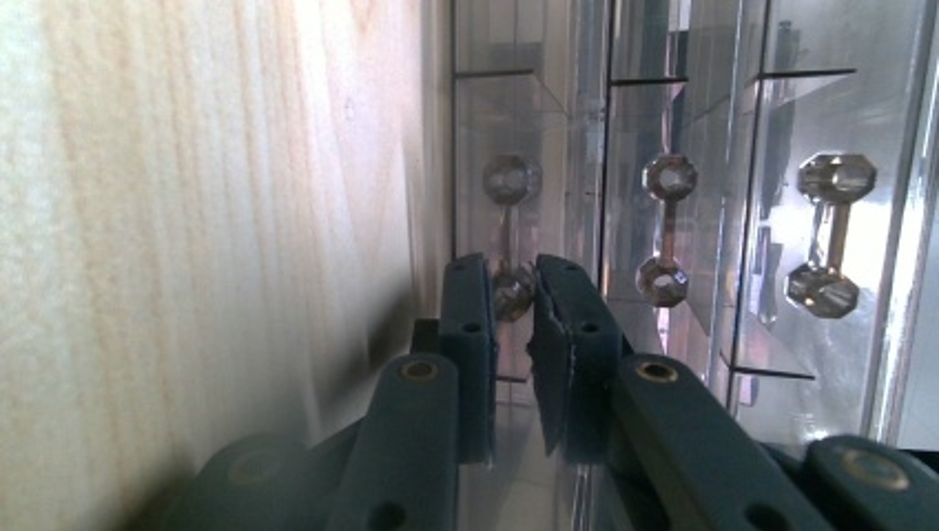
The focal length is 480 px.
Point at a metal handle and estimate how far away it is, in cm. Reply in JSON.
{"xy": [836, 175], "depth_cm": 10.1}
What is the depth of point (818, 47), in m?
0.101
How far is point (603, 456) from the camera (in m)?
0.077
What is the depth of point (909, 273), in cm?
9.6
